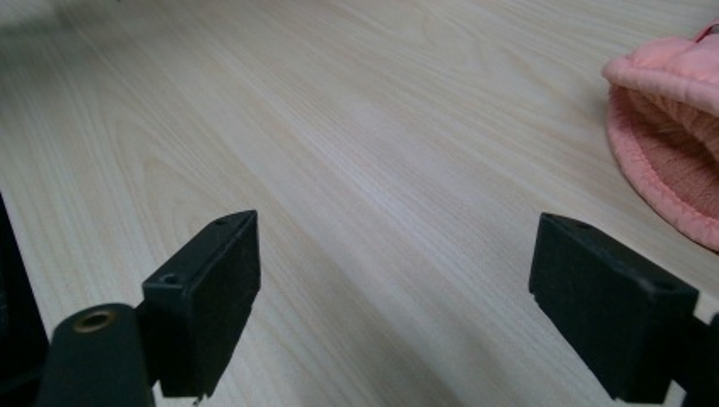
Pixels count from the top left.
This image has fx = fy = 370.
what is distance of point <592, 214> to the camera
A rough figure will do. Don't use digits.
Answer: one hundred forty-seven millimetres
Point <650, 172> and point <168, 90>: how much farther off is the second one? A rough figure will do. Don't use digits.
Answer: seventy-seven millimetres
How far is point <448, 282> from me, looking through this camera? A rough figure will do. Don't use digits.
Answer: one hundred forty millimetres
